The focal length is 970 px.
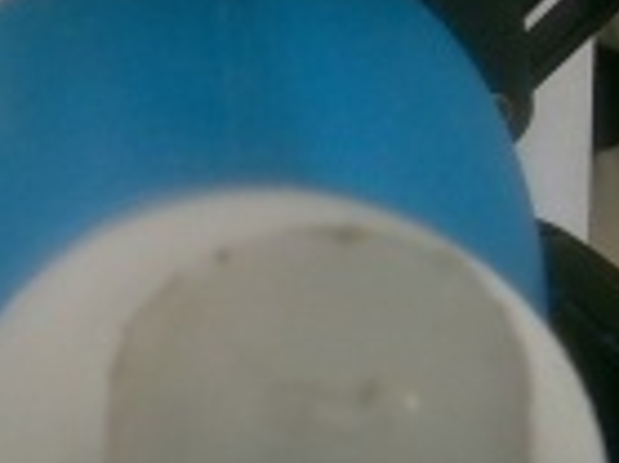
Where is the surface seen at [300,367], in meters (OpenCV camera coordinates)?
(-0.001, 0.009, 0.065)

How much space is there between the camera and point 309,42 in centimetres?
8.2

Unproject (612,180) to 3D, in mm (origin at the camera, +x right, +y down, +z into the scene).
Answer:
(132, -23, 480)

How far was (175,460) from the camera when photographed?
0.204ft

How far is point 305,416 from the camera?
0.211ft

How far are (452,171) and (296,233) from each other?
0.019m

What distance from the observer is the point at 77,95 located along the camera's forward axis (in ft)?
0.251

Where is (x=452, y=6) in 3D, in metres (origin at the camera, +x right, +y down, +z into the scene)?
(0.012, -0.020, 0.092)

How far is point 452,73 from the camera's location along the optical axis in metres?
0.088

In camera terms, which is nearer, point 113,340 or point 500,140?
point 113,340

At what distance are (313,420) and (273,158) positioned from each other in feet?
0.064

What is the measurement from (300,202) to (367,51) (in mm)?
20

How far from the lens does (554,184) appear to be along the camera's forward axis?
298 mm

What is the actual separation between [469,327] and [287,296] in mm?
13

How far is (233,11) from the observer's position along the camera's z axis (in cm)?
8.3

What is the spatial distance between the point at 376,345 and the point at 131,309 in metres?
0.016

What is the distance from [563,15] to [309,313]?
0.049 m

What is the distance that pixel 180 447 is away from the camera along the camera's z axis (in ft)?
0.204

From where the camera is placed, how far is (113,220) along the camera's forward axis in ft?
0.224
